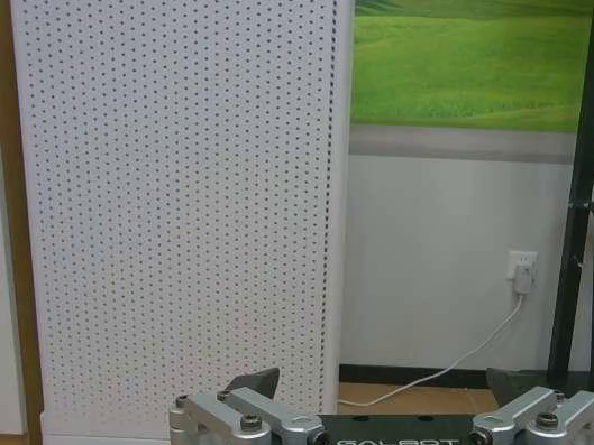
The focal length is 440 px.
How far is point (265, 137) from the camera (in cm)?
74.2
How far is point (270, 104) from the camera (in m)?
0.73
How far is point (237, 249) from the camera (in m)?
0.77
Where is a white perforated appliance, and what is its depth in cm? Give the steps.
Pixel: (174, 213)
Endpoints: (30, 229), (340, 229)
Span in the image = 340 - 30 = 310 px
Real span ≈ 54.4 cm
Depth = focal length × real span / span in the image = 440 × 54.4 / 310 = 77.2 cm
